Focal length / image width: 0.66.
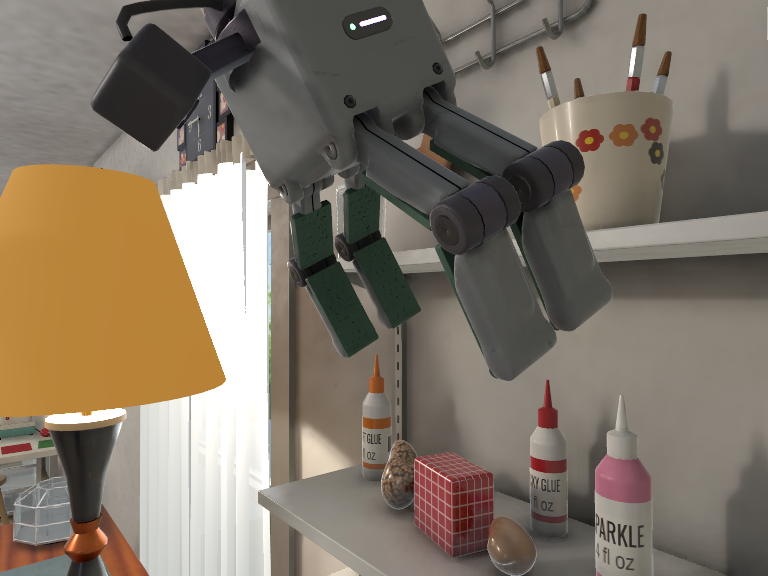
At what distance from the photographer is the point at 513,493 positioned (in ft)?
2.152

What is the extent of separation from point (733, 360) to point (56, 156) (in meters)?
3.141

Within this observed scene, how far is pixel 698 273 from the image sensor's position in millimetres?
492

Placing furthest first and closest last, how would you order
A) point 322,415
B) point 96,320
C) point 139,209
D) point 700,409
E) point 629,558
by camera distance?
1. point 322,415
2. point 139,209
3. point 96,320
4. point 700,409
5. point 629,558

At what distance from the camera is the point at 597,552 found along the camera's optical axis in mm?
435

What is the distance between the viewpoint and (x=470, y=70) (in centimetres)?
71.8

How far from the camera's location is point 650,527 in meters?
0.418

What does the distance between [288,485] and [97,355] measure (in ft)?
1.036

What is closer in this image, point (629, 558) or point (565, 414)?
point (629, 558)

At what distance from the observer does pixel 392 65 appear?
171 mm

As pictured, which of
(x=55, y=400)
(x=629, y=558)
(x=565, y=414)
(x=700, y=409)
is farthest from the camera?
(x=55, y=400)

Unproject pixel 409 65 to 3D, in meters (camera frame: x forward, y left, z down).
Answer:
(0.174, -0.009, -0.075)

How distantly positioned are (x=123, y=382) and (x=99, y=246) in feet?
0.670

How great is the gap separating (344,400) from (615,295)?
549mm

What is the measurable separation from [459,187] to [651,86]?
49.1cm

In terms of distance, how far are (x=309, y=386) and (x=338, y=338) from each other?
81.8cm

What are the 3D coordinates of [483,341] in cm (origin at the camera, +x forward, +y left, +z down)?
(15.4, -3.0, 1.6)

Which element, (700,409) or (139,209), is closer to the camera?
(700,409)

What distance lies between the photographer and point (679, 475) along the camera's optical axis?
50.4 cm

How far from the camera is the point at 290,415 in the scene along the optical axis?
108.8cm

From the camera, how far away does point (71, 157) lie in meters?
2.742

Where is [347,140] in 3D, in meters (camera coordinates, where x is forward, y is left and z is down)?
(0.166, 0.012, -0.048)

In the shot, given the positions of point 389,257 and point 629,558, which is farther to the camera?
point 629,558
